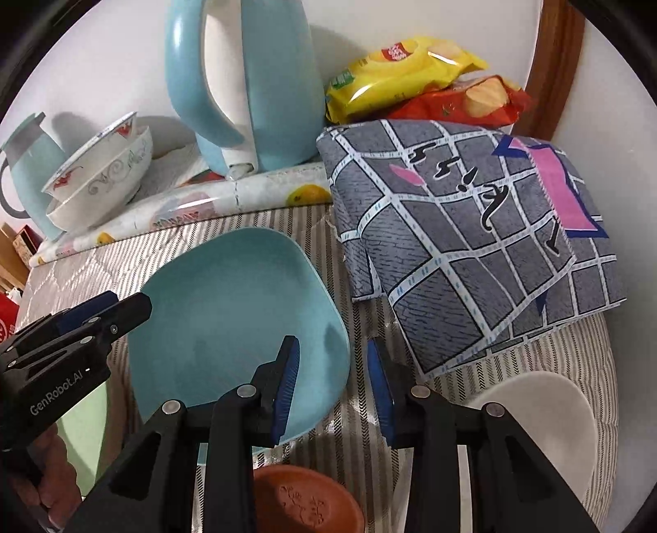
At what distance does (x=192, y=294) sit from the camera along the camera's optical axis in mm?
163

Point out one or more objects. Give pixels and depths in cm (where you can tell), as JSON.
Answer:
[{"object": "grey checked cloth", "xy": [472, 246], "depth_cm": 13.5}, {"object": "brown bowl", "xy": [308, 504]}, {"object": "blue thermos", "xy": [29, 172]}, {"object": "white dish", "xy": [538, 414]}]

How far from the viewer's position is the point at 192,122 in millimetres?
128

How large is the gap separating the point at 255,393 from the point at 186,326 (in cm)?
11.6

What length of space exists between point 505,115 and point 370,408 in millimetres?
236

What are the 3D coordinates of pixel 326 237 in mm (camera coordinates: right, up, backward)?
(-6, 33, -197)

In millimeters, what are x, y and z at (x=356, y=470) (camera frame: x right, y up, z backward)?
(13, -112, -116)

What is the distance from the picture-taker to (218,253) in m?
0.17

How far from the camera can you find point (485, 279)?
0.11m

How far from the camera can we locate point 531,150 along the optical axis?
150 millimetres

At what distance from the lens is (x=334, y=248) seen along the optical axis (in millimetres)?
192

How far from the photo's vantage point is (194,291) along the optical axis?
0.16 metres

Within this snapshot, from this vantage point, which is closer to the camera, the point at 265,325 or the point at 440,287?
the point at 440,287

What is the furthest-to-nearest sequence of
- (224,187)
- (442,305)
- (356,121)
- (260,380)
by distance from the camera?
(356,121), (224,187), (442,305), (260,380)

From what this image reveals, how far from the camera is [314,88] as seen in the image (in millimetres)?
188

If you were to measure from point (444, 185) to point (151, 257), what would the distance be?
263mm

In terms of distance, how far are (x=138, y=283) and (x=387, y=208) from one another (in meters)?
0.23

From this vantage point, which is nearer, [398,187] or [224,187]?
[398,187]
